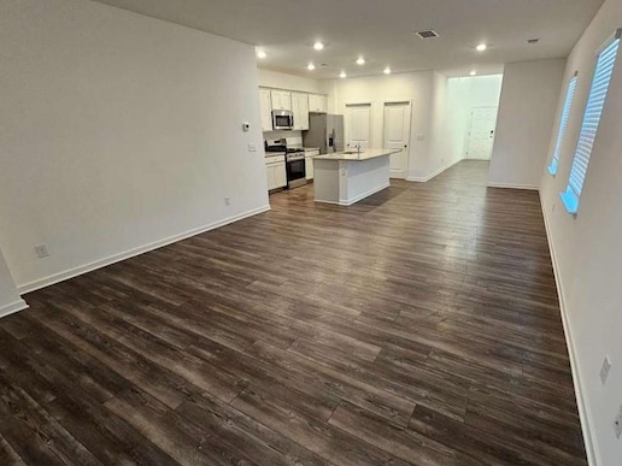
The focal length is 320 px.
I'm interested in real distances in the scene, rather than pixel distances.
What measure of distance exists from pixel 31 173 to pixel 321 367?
3222mm

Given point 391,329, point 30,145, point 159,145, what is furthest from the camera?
point 159,145

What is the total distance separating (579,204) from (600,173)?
60 centimetres

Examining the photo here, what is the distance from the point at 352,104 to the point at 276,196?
3.68 meters

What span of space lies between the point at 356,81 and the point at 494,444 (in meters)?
8.65

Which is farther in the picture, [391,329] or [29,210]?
[29,210]

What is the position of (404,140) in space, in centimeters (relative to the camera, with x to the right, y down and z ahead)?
(249, -242, 826)

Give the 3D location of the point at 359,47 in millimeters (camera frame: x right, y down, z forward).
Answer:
(802, -2920, 5095)

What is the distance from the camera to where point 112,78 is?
12.2 ft

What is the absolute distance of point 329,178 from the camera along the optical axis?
613cm

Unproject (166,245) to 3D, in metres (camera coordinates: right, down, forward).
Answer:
(-1.90, 0.17, 4.50)

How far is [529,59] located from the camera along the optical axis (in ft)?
20.1

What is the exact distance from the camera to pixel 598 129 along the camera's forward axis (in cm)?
236

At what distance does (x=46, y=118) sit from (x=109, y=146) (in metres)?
0.57

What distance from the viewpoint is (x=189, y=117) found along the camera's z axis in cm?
456

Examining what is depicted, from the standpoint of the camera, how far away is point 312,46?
5.05 metres

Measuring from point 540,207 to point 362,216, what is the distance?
10.9 feet

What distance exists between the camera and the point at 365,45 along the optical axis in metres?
4.94

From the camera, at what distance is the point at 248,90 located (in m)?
5.37

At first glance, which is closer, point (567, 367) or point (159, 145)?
point (567, 367)

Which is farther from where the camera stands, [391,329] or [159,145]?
[159,145]

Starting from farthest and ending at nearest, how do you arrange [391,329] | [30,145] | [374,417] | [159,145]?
[159,145] → [30,145] → [391,329] → [374,417]

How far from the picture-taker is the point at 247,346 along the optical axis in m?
2.33
